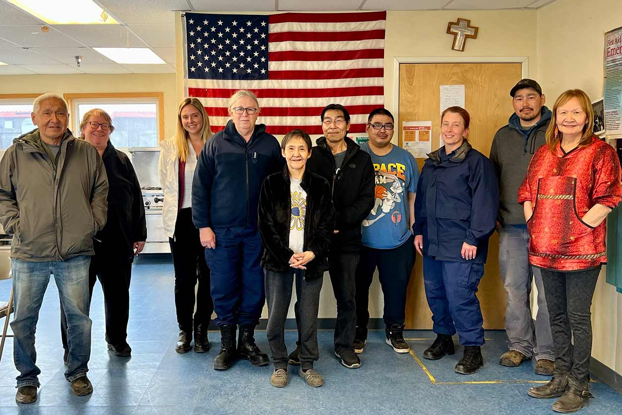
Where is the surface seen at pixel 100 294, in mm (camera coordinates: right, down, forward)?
(-2330, 960, 5605)

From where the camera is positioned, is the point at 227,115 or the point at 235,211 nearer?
the point at 235,211

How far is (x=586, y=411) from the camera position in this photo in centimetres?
281

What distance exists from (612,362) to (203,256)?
280 centimetres

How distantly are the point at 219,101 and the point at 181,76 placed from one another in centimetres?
37

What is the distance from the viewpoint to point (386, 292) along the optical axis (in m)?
3.74

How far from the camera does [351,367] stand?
133 inches

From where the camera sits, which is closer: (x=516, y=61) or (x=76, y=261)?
(x=76, y=261)

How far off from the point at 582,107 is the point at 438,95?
61.3 inches

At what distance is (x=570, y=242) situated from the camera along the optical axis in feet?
9.05

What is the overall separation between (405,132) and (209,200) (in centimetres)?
181

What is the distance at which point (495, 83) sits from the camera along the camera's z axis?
4.18 m

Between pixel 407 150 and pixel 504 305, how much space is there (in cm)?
154

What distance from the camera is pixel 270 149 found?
333 centimetres

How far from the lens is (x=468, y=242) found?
3.26m

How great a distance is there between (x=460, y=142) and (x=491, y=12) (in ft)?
5.00

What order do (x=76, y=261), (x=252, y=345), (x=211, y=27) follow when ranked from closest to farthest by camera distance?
(x=76, y=261) < (x=252, y=345) < (x=211, y=27)

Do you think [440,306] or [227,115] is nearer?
[440,306]

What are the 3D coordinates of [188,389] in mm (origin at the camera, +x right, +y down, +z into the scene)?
(-749, 1109, 3084)

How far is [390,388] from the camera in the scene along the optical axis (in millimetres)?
3098

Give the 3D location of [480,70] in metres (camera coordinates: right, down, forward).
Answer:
(1.40, -1.13, 4.18)

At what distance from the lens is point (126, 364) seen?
349cm

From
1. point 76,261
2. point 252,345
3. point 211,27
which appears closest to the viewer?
point 76,261
